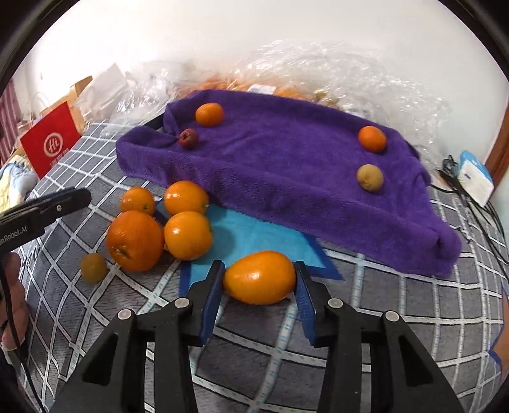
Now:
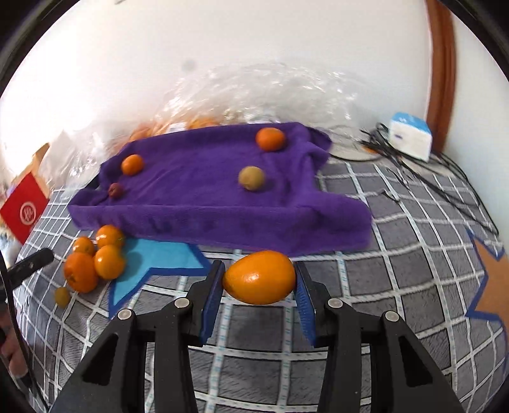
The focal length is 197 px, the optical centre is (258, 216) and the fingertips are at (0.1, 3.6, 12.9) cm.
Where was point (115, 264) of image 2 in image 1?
[200, 241]
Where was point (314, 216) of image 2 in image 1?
[436, 241]
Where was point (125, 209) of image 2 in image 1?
[223, 167]
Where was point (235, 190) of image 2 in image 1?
[348, 182]
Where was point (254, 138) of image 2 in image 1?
[356, 130]
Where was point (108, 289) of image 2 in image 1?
[178, 272]
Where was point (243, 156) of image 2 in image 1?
[344, 146]
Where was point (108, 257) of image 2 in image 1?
[190, 229]
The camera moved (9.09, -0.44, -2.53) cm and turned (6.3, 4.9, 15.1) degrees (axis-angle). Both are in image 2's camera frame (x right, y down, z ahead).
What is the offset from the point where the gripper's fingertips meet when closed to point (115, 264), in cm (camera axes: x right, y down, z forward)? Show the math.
In image 1: (200, 241)
Lens distortion: too large to triangulate
Depth by eye ≈ 14.0 cm
Right of the camera ≈ -12.9 cm
Down from the camera ≈ 4.4 cm
Offset = (right, down, depth) - fingertips = (-12.9, 4.4, 14.0) - (0.1, 3.6, 12.9) = (-13.0, 0.8, 1.1) cm
Between the fingers? no
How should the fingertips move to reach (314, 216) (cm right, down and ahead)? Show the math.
In image 1: (436, 241)
Lens distortion: too large to triangulate
Depth by eye ≈ 14.1 cm
Right of the camera = (x - centre x) * depth / focal length = (314 - 258) * 14.1 / 197 = 4.0 cm
Down from the camera = (y - centre y) * depth / focal length = (216 - 216) * 14.1 / 197 = 0.0 cm
Offset = (right, down, depth) - fingertips = (4.0, 0.0, 14.1) - (0.1, 3.6, 12.9) = (3.9, -3.6, 1.2) cm
Between the fingers? no
